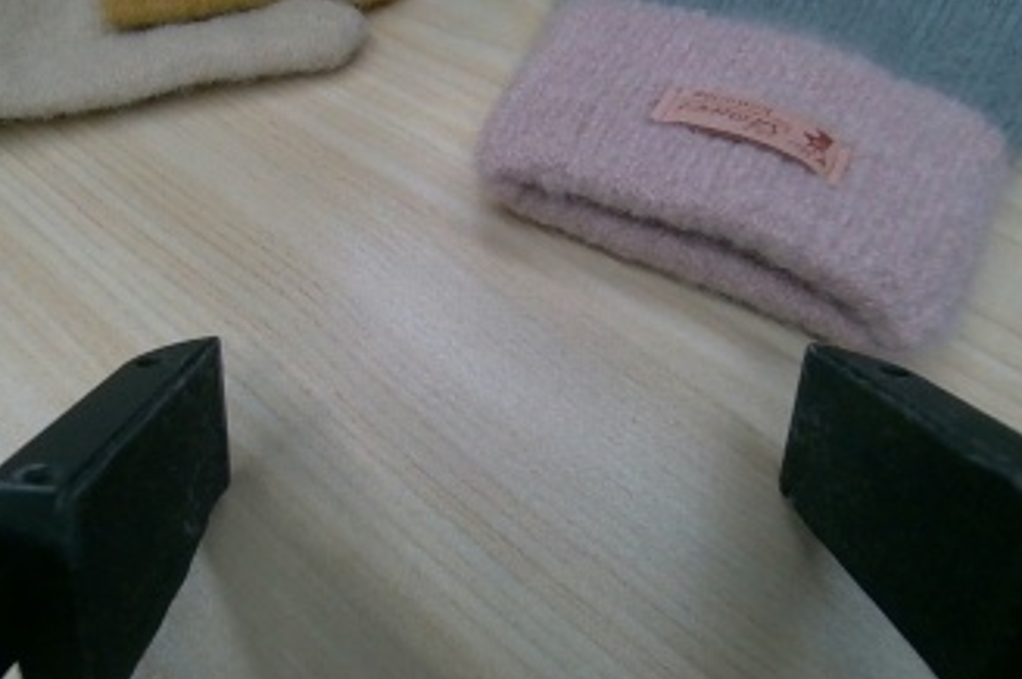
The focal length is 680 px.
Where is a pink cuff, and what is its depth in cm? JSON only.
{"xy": [849, 253], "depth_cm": 9.9}
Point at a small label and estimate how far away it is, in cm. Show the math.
Location: (727, 113)
Endpoints: (665, 95), (847, 161)
Apparent span = sqrt((847 - 665)^2 + (161 - 95)^2) = 194 px
Physical span: about 3.1 cm
Depth = focal length * physical span / apparent span = 680 * 3.1 / 194 = 10.9 cm
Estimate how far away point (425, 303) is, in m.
0.116
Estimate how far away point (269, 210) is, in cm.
12.5
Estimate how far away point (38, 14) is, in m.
0.130
